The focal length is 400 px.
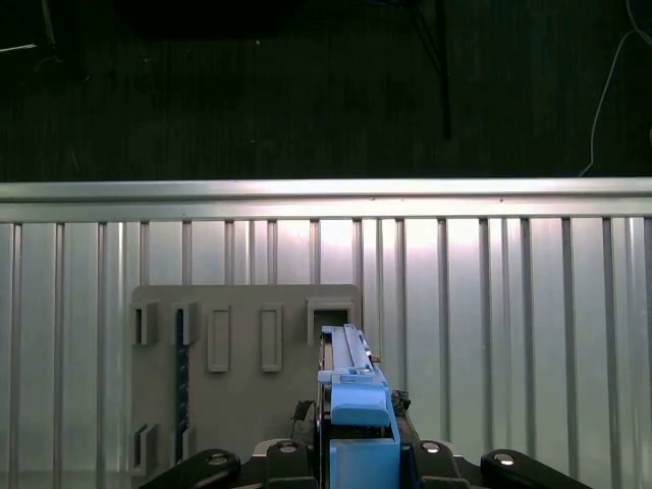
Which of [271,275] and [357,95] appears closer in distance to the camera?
[271,275]

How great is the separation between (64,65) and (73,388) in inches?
47.69

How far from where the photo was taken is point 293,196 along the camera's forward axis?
375 millimetres

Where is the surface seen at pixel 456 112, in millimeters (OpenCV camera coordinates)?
(391, -410, 1201)

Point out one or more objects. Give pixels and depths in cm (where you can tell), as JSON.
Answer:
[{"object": "holder", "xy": [245, 346], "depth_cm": 35.8}, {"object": "disk", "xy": [351, 382]}]

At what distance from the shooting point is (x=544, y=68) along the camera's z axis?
121.7 cm

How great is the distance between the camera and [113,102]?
1196 mm

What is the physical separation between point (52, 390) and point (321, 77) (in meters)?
1.08

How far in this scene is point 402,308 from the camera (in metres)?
0.37

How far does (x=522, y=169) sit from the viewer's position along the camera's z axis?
3.921ft

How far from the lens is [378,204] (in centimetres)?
37.7

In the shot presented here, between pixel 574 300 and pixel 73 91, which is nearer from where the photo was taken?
pixel 574 300

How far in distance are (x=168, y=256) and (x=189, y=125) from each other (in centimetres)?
94.0

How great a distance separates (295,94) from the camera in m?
1.20

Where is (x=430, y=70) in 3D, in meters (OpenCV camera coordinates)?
(0.313, -0.538, 1.206)

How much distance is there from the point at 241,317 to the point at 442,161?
0.99 metres

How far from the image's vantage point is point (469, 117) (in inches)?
47.28

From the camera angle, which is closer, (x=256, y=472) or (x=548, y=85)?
(x=256, y=472)
